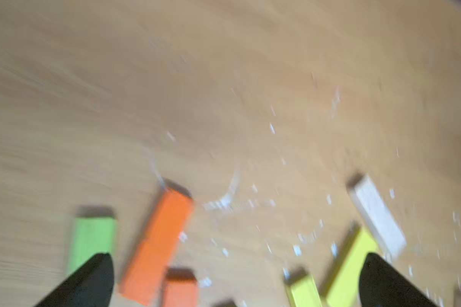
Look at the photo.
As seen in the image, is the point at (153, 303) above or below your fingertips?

below

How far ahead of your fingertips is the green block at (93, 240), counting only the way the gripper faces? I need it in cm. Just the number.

9.0

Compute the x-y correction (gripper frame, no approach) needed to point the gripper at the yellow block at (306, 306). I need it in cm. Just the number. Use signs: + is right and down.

7.9, 19.0

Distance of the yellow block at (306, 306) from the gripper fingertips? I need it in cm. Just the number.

22.5

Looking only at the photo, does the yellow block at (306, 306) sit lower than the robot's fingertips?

yes

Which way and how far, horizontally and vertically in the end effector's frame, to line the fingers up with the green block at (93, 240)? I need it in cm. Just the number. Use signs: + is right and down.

-11.6, 9.5

